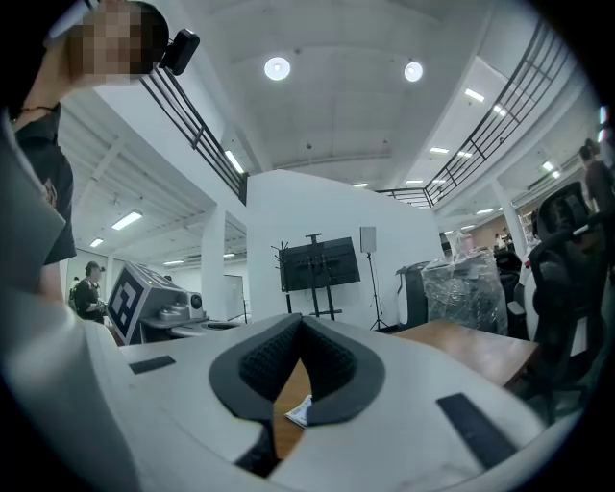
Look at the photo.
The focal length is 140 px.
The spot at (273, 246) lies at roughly 2.4 metres from the camera.
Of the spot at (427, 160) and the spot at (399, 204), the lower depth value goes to the spot at (399, 204).
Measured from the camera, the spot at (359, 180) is 6.7 metres away.
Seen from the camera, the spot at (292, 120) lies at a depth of 3.9 metres.
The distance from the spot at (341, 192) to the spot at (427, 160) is 5.7 metres.
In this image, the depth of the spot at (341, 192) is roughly 2.7 metres.
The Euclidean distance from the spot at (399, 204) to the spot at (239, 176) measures 3.5 metres.
